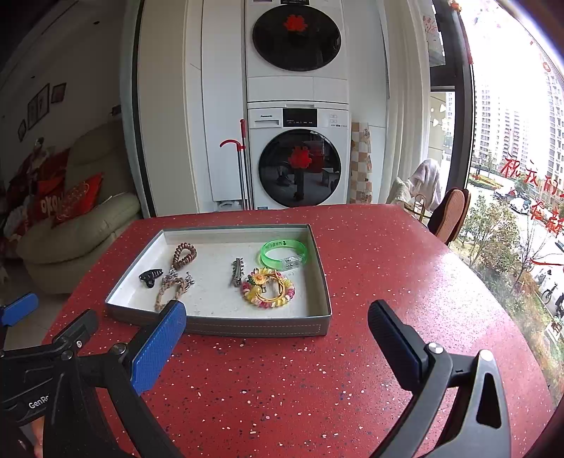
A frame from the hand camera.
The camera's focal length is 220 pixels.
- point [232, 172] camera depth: 127 cm
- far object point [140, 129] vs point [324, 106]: point [324, 106]
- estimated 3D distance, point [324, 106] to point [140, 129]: 99 cm
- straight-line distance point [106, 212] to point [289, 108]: 109 cm
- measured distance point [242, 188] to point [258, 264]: 82 cm
